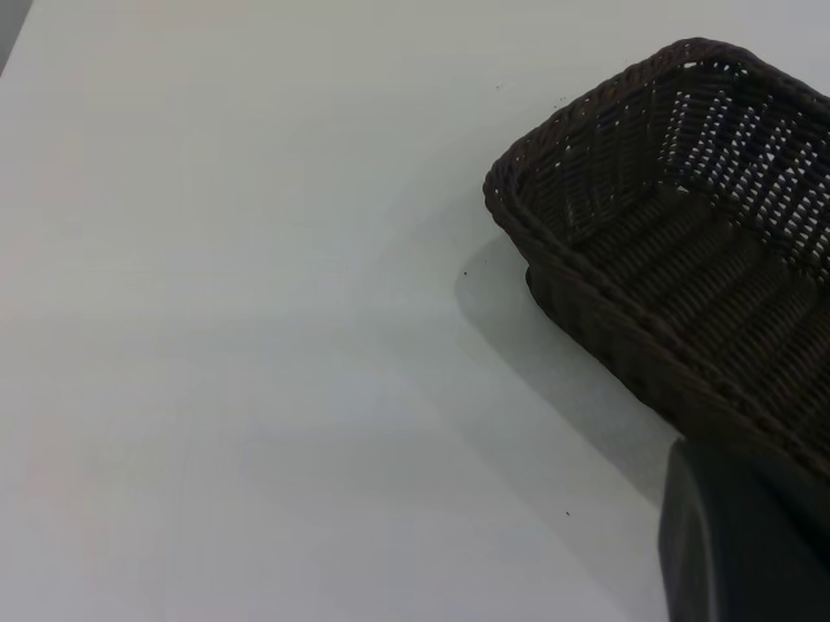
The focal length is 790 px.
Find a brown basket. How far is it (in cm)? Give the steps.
Position in the image: (664, 210)
Opposite edges: (656, 55), (656, 410)
Apparent size = 410 - 55 = 355 px
True size ≈ 21.4 cm
Distance = focal length · true size / apparent size = 790 · 21.4 / 355 = 47.6 cm
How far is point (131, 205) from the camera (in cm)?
52.3
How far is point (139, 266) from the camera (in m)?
0.496
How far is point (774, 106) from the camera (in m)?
0.483
